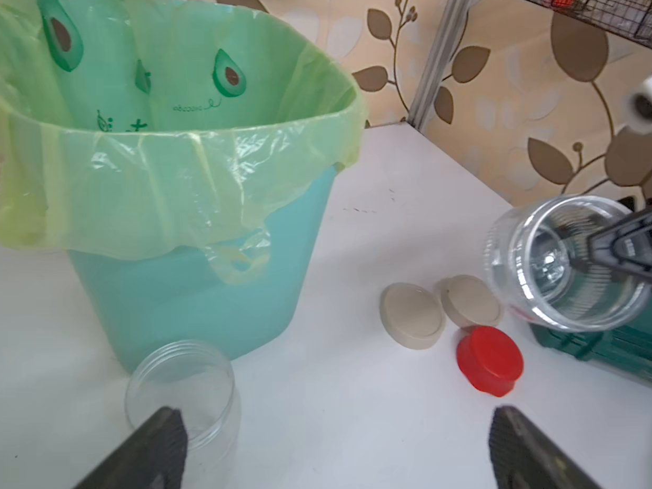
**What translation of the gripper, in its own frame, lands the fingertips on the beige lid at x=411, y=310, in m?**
right by 0.091 m; down by 0.199 m; forward by 0.284 m

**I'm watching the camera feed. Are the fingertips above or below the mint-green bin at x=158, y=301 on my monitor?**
below

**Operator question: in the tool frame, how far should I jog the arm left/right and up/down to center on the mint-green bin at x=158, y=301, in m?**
left by 0.124 m; down by 0.065 m

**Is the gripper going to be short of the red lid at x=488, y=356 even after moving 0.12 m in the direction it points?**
yes

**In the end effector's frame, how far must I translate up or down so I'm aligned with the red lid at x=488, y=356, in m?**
down by 0.216 m

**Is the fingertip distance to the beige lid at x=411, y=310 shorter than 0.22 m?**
no

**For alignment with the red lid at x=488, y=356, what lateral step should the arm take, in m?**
right by 0.171 m

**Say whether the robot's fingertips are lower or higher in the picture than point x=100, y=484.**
higher

